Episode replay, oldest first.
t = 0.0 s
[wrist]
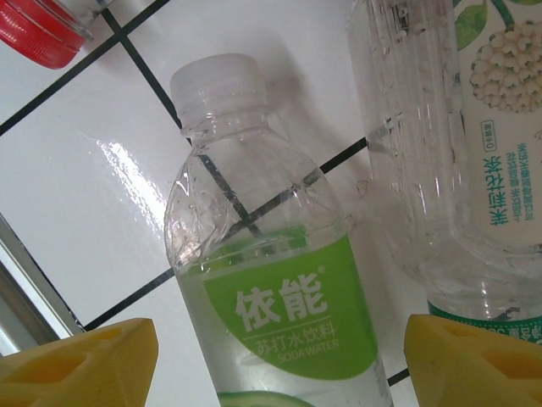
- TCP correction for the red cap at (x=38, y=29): left: 8.0 cm / up: 7.6 cm
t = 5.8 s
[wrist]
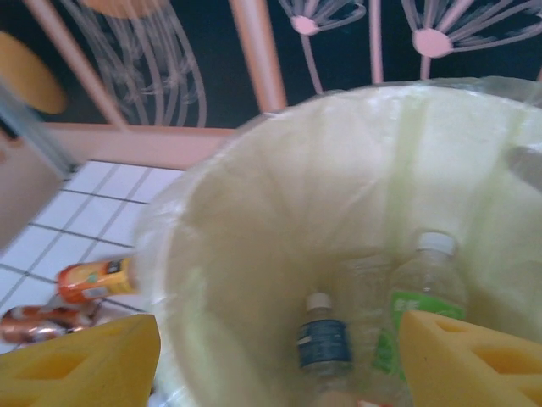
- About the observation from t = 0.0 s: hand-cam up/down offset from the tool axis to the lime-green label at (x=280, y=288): up: 0.9 cm
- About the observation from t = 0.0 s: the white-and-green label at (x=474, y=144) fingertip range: 7.2 cm
